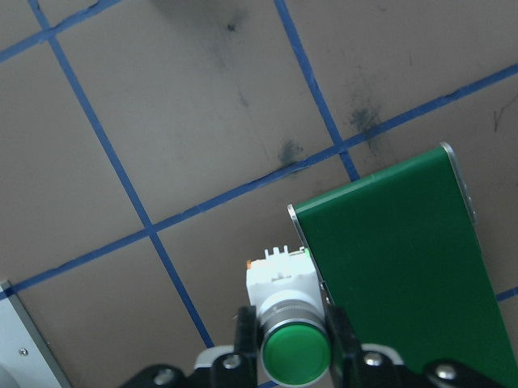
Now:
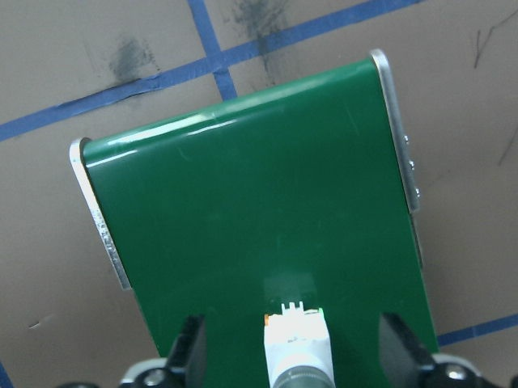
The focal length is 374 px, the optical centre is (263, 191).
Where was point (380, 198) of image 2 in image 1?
[456, 219]
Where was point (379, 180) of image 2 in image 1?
[454, 209]
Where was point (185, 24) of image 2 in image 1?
[321, 128]
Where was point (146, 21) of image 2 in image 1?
[298, 129]
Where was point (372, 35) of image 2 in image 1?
[431, 121]
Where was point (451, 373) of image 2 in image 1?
on the gripper
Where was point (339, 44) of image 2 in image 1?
[412, 128]
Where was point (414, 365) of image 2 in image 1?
on the gripper
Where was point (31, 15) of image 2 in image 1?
[231, 133]
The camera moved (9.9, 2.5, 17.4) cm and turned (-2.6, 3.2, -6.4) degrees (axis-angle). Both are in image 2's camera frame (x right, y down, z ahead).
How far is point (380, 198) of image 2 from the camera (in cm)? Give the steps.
Match in image 1: (456, 219)
Lens distortion: small
Corrected for the turn = (456, 219) rotated by (2.6, -3.2, 6.4) degrees = (426, 221)
Shift in x = 426 − 380 = 46 px
Pixels from centre = 426 − 263 = 163 px
Depth = (focal length × move right − pixels from centre × move ahead) ÷ shift = (374 × 9.9 − 163 × 17.4) ÷ 46 = (3702.6 − 2836.2) ÷ 46 = 866.4 ÷ 46 = 18.8 cm
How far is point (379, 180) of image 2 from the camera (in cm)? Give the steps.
Match in image 1: (454, 209)
Lens distortion: small
Corrected for the turn = (454, 209) rotated by (2.6, -3.2, 6.4) degrees = (426, 211)
Shift in x = 426 − 379 = 47 px
Pixels from centre = 426 − 263 = 163 px
Depth = (focal length × move right − pixels from centre × move ahead) ÷ shift = (374 × 9.9 − 163 × 17.4) ÷ 47 = (3702.6 − 2836.2) ÷ 47 = 866.4 ÷ 47 = 18.4 cm
